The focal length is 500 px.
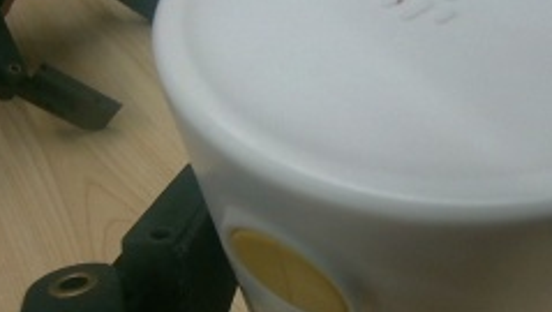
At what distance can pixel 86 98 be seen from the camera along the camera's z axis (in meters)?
0.206

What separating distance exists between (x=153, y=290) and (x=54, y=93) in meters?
0.152

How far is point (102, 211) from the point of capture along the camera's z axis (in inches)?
7.43

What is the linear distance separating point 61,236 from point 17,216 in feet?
0.068

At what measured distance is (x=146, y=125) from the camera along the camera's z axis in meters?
0.220

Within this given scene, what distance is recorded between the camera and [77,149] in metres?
0.212

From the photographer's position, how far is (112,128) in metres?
0.220

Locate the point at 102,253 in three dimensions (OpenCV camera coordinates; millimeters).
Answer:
(-56, 32, 177)

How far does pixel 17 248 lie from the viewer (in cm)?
18.2

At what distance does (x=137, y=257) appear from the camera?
0.070 meters

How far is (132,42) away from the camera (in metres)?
0.268

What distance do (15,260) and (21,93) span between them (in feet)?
0.200

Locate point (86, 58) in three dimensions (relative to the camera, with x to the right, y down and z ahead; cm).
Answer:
(-9.0, -4.7, 25.7)

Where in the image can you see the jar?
(439, 135)

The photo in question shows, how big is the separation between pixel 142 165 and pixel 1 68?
5.7 centimetres
